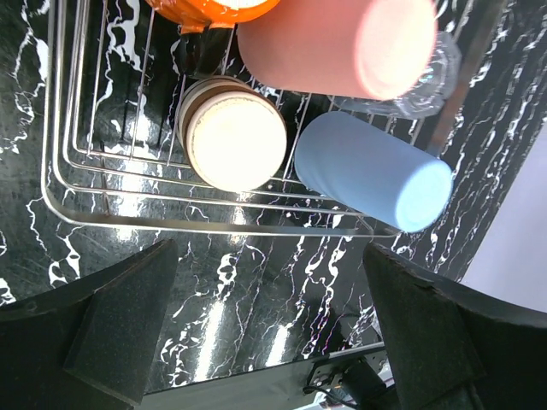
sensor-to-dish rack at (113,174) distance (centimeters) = 29.0
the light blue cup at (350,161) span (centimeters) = 14.4
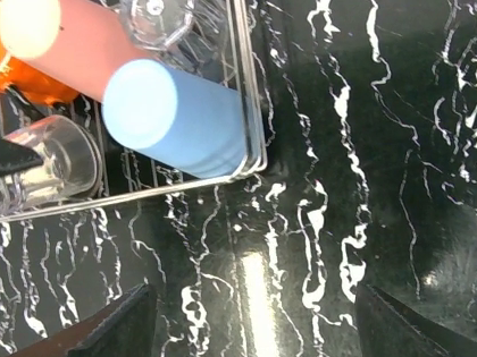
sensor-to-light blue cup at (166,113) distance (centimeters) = 29.1
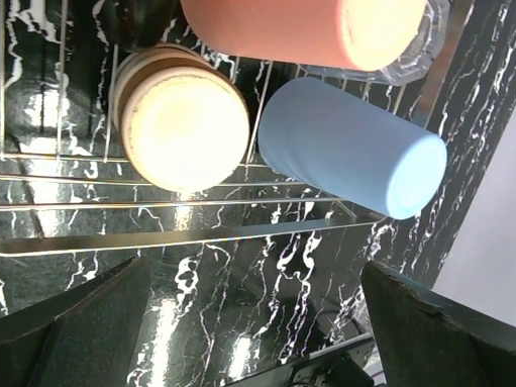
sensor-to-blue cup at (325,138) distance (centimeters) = 27.8
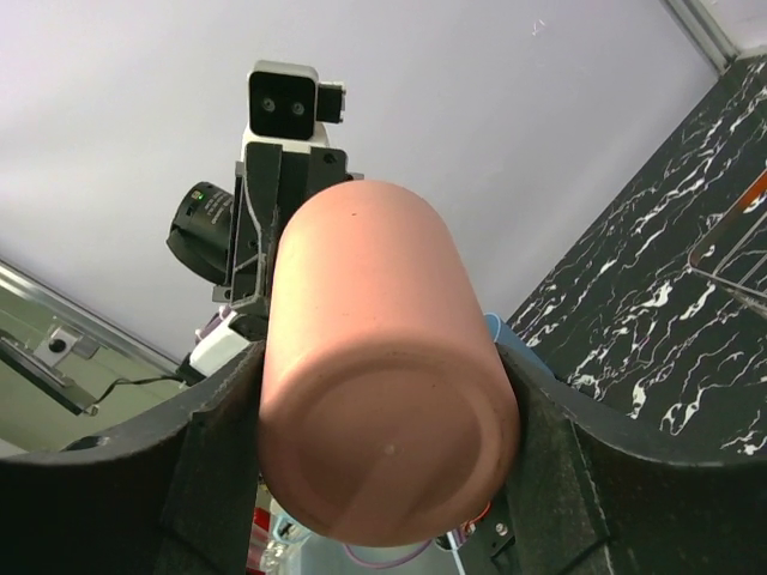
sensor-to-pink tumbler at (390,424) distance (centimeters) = 10.2
